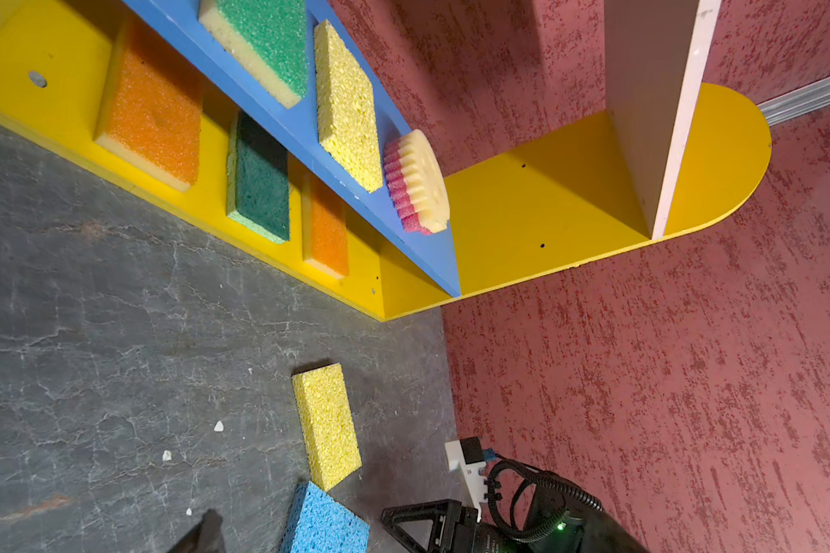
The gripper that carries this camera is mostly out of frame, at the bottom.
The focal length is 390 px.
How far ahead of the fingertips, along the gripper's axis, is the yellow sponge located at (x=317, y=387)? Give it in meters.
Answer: About 0.300 meters, forward only.
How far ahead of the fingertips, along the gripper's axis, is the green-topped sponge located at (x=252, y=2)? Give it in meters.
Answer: About 0.230 meters, forward only.
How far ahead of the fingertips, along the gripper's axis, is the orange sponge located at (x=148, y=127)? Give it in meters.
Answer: About 0.272 meters, forward only.
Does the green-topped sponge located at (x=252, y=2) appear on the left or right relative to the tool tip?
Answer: left
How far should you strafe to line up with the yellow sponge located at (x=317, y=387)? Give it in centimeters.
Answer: Approximately 9.3 centimeters left.
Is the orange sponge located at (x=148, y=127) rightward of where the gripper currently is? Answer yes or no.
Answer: No.
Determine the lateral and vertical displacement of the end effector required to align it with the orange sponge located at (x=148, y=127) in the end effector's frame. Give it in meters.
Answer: Move the gripper 0.194 meters left and 0.073 meters up.
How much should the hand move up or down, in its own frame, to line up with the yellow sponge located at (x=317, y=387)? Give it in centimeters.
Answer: The gripper should go 17.9 centimeters down.
